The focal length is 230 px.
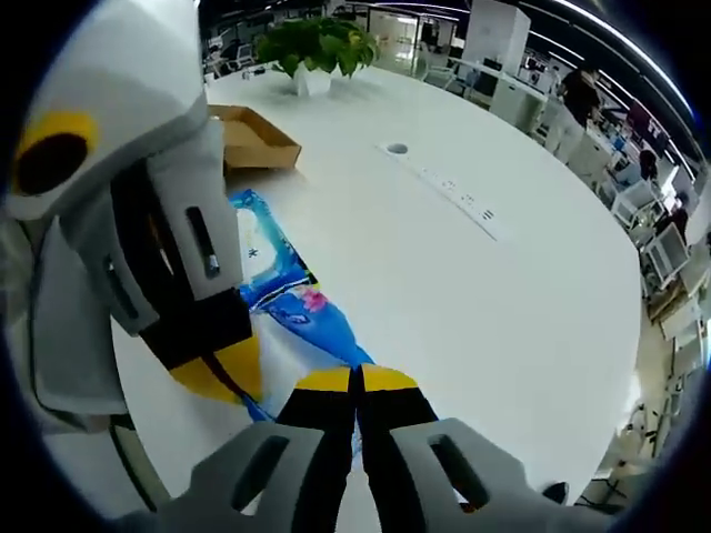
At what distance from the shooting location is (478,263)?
276 mm

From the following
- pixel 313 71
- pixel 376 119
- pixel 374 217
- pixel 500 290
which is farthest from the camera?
pixel 313 71

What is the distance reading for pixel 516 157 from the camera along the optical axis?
455 millimetres

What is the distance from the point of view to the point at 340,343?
5.22 inches

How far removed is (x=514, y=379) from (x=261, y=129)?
1.926 feet

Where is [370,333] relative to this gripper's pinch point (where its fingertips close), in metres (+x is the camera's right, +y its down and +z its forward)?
(0.002, 0.016, 0.100)

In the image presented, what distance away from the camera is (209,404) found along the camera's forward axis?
0.175m

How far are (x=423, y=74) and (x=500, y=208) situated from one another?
258.6 centimetres

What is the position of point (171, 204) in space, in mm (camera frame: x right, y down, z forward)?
(-64, -20, 60)

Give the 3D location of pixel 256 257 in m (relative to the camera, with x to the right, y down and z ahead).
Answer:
(-0.102, -0.006, 0.223)

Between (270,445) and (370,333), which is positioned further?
(370,333)

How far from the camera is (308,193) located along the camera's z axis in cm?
33.3

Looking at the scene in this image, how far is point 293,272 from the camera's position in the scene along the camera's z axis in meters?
0.212

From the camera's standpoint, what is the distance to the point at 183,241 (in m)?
0.067

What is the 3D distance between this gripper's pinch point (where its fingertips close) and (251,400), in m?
0.074

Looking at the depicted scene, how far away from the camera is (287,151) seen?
1.027 ft

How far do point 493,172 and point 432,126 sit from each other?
0.204 m

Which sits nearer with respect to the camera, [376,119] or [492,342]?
[492,342]

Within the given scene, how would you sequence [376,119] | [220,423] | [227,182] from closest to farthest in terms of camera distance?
1. [220,423]
2. [227,182]
3. [376,119]

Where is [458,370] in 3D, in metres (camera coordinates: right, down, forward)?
(0.104, 0.111, 0.206)

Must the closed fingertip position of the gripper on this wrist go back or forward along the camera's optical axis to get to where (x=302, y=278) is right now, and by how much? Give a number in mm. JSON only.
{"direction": "forward", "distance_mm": 83}

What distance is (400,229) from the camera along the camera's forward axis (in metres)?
0.301

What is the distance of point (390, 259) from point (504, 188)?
0.300 metres

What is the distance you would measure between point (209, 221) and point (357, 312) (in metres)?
0.189

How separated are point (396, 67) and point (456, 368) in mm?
4798

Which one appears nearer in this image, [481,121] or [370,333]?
[370,333]

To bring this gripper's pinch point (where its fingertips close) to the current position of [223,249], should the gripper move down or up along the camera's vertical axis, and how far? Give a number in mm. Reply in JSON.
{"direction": "up", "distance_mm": 60}
